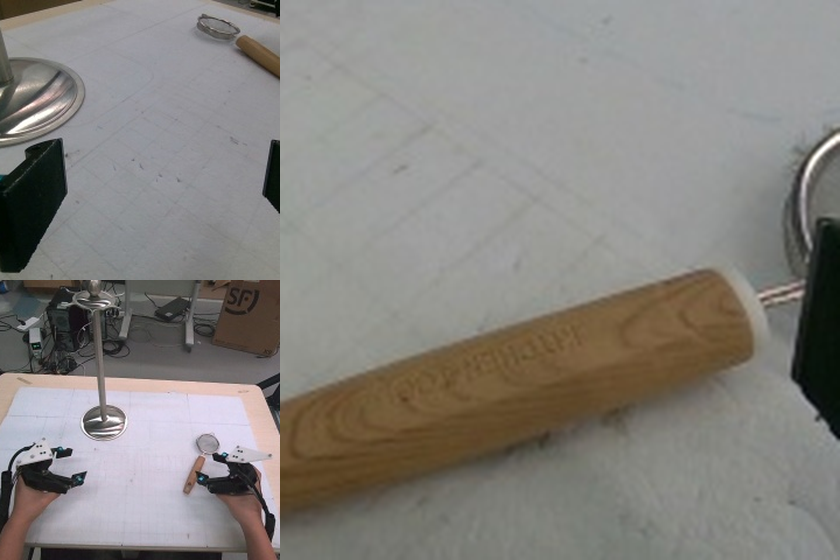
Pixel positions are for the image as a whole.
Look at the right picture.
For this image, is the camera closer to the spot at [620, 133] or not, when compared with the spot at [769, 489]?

no

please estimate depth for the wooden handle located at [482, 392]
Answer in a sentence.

Looking through the camera, the wooden handle located at [482, 392] is about 13.5 cm away.

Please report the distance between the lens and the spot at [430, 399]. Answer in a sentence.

Relative to the camera, the spot at [430, 399] sits at a depth of 13.3 cm.

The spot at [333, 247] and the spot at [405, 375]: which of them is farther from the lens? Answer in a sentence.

Ranking the spot at [333, 247] and the spot at [405, 375] by depth, the farther comes out as the spot at [333, 247].

